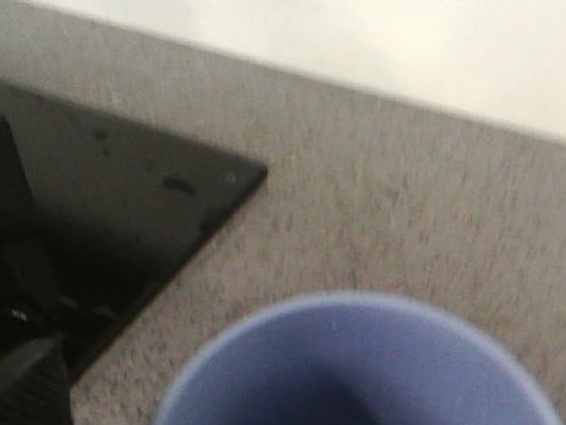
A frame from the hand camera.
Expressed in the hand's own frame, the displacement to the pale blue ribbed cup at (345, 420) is 0 inches right, 2 inches down and 2 inches forward.
